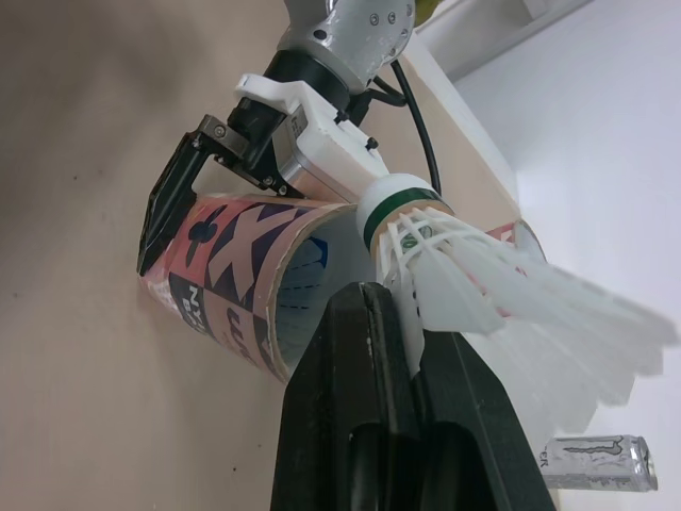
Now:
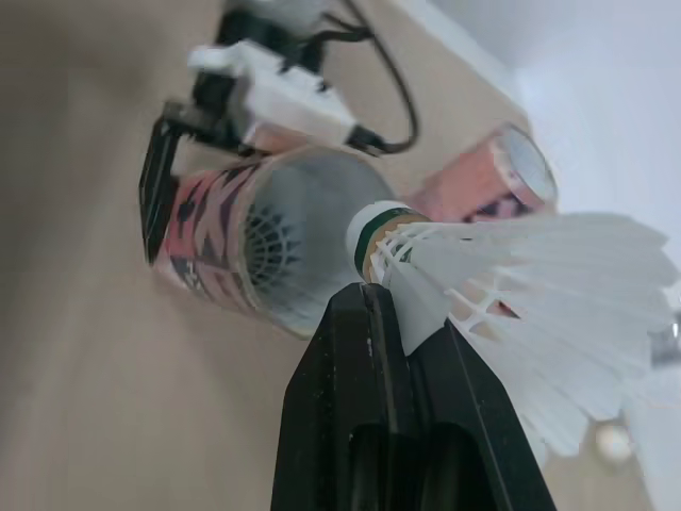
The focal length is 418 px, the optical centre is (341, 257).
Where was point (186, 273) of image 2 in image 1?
[185, 296]
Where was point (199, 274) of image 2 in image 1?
[203, 302]
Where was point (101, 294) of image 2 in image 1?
[76, 295]
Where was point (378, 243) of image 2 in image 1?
moved
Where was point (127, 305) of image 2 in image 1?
[100, 313]
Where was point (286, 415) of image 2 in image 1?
on the gripper
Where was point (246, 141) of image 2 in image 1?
[286, 178]
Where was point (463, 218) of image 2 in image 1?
hidden
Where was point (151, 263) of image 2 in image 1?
[142, 274]
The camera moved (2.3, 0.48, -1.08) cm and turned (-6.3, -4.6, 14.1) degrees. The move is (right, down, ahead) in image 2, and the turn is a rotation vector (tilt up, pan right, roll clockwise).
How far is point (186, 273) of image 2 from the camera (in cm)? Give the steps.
Match in image 1: (185, 296)
Lens distortion: small
With the camera's turn undone = (185, 296) rotated by (6.3, 4.6, -14.1) degrees = (231, 281)
Shift in x = 231 - 186 = 45 px
Pixels from centre = 231 - 341 = -110 px
Depth = (focal length * move right - pixels from centre * move ahead) / shift = (418 * 2.3 - (-110) * (-1.08)) / 45 = (961.4 - 118.8) / 45 = 842.6 / 45 = 18.7 cm
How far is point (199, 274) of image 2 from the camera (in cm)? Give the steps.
Match in image 1: (203, 302)
Lens distortion: small
With the camera's turn undone = (203, 302) rotated by (6.3, 4.6, -14.1) degrees = (249, 283)
Shift in x = 249 - 199 = 50 px
Pixels from centre = 249 - 341 = -92 px
Depth = (focal length * move right - pixels from centre * move ahead) / shift = (418 * 2.3 - (-92) * (-1.08)) / 50 = (961.4 - 99.36) / 50 = 862.04 / 50 = 17.2 cm
